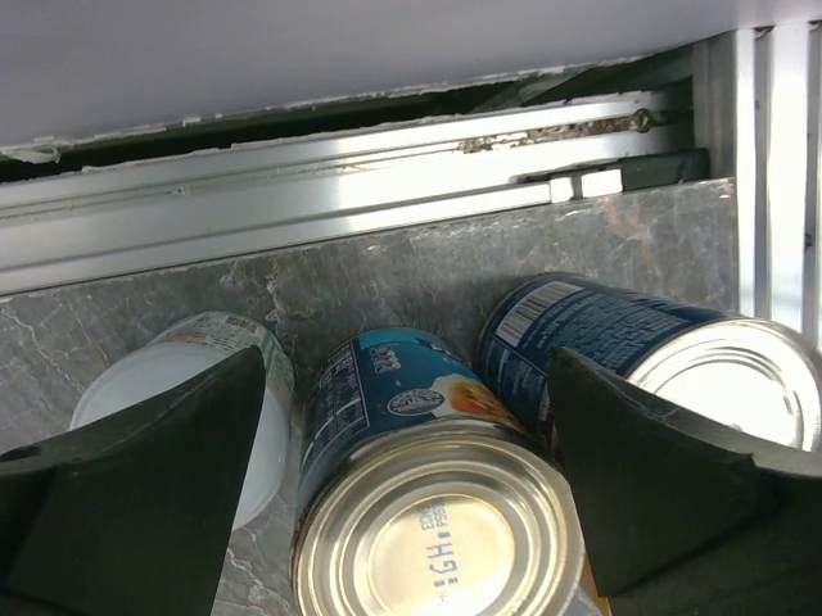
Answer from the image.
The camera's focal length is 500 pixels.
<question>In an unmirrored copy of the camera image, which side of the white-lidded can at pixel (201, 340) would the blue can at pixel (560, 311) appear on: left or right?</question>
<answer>right</answer>
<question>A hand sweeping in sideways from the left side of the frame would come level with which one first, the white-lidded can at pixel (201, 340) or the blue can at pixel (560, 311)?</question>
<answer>the white-lidded can</answer>
